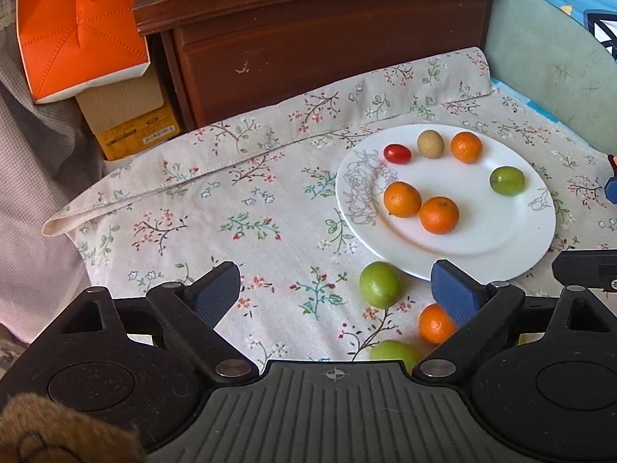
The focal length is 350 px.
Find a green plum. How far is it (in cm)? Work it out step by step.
Location: (379, 285)
Edge pixels: (364, 268), (397, 301)
Apparent span = √((397 − 364)² + (301 − 268)²) = 47 px
Physical span ≈ 3.1 cm
Distance = focal length × physical span / apparent span = 350 × 3.1 / 47 = 23.1 cm
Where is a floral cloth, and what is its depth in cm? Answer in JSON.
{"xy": [224, 196], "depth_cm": 31.8}
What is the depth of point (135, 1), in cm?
26.8
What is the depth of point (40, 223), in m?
0.340
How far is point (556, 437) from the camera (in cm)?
3.4
